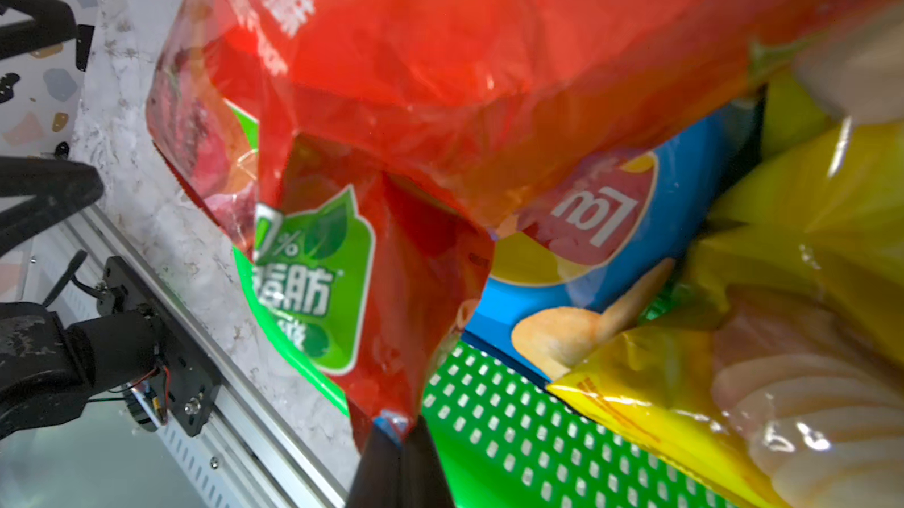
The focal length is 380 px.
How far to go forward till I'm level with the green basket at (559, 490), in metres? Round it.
0.02 metres

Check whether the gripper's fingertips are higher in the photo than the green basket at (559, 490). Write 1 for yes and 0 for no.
1

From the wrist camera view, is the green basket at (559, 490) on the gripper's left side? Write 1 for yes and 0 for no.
0

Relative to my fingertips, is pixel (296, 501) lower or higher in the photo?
lower

